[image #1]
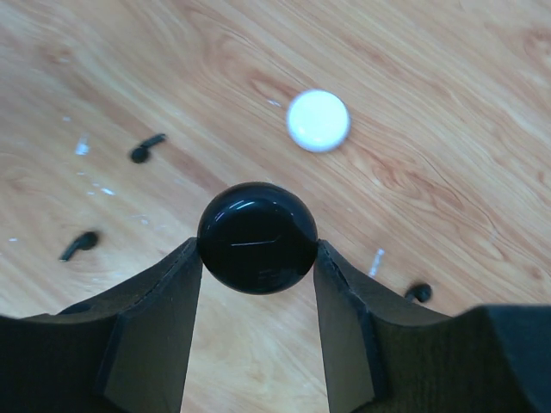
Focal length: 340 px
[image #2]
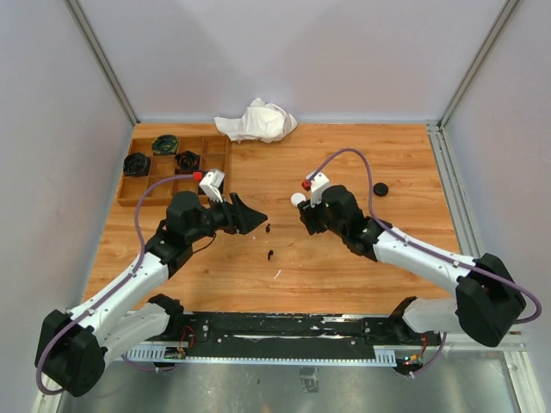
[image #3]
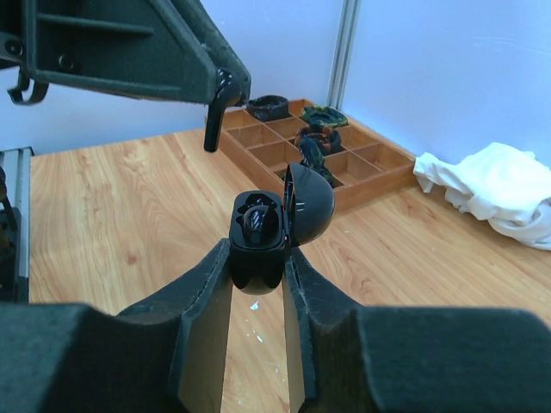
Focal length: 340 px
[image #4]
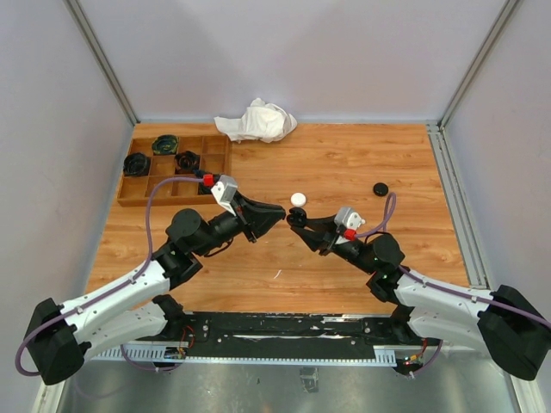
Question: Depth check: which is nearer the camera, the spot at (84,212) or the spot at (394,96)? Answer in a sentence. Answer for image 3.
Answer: The spot at (84,212) is in front.

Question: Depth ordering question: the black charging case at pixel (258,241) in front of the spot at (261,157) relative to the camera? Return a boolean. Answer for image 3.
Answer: True

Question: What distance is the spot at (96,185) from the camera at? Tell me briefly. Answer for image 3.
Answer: Maybe 55.9 centimeters.

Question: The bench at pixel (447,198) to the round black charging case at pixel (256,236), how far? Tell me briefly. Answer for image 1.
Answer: roughly 21.5 centimeters

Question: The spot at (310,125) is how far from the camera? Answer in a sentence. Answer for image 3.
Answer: I'd estimate 63.6 centimeters.

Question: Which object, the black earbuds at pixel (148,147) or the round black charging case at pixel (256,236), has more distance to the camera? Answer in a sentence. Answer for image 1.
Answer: The black earbuds are deeper.

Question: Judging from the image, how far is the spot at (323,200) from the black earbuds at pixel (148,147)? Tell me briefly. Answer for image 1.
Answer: 14.8 centimeters or so.

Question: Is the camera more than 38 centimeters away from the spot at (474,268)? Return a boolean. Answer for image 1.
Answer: False

